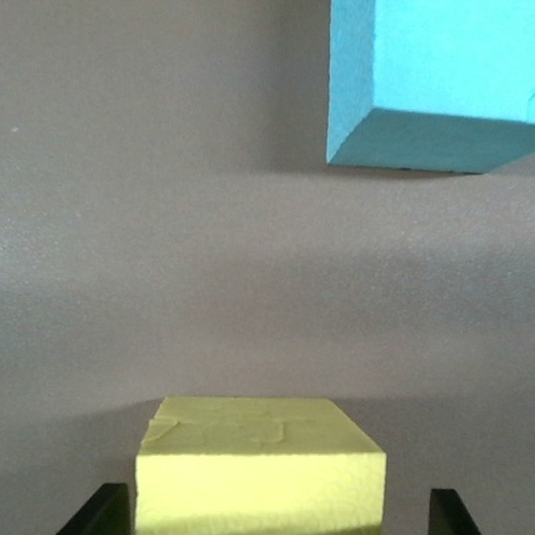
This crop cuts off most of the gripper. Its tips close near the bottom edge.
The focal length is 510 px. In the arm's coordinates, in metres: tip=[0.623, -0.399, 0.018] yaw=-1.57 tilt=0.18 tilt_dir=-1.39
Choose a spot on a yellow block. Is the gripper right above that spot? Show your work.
Yellow block: at (260, 514)
Going straight down, the gripper lands at: (279, 513)
Gap right in the picture ≈ -0.008 m
Gap up in the picture ≈ 0.018 m
Picture right, in the arm's axes = (cos(yaw), sin(yaw)) = (cos(-1.57), sin(-1.57)) = (0.001, -1.000)
Picture up, in the arm's axes = (-sin(yaw), cos(yaw)) = (1.000, 0.001)
Move = gap right * picture right + gap up * picture up = -0.008 * (0.001, -1.000) + 0.018 * (1.000, 0.001) = (0.018, 0.008) m
Target = tip + move = (0.623, -0.399) + (0.018, 0.008) = (0.641, -0.391) m
Length of the move = sqrt(0.018^2 + 0.008^2) = 0.01970 m
Lined up (within 0.02 m)? 0.01970 < 0.02, so yes
